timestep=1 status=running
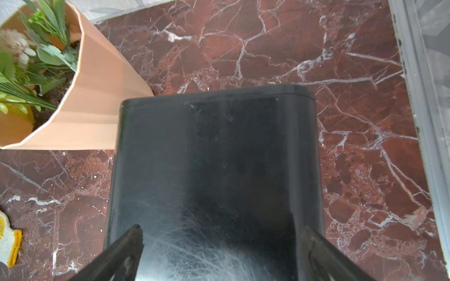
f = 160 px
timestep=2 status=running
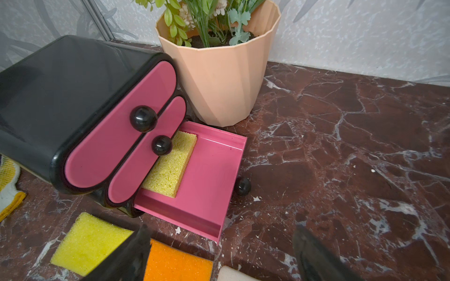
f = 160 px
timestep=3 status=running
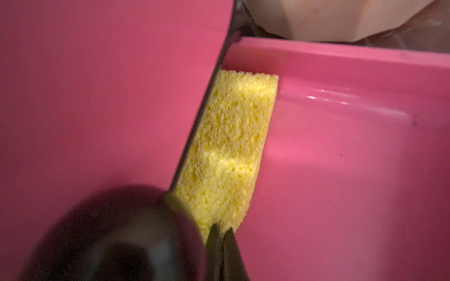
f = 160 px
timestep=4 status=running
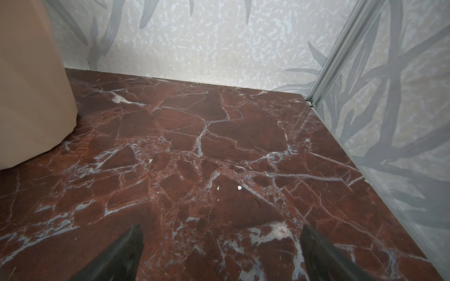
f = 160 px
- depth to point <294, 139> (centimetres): 30.3
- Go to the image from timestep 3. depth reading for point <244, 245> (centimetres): 9.7
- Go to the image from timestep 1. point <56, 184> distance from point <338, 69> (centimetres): 67.9
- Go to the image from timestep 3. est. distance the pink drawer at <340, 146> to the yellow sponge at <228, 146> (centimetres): 6.4
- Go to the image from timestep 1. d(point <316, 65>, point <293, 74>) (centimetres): 4.3
